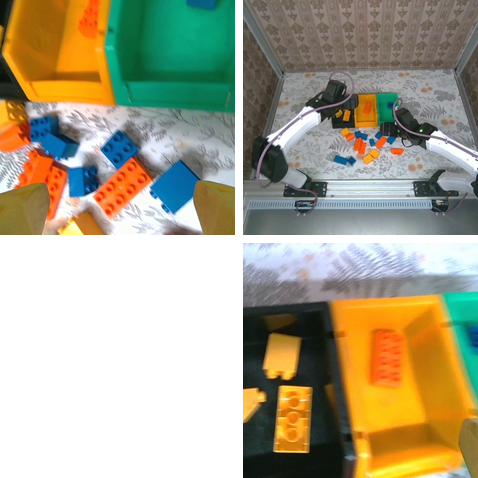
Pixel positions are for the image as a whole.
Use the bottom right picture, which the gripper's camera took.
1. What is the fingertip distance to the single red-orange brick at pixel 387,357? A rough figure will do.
204 millimeters
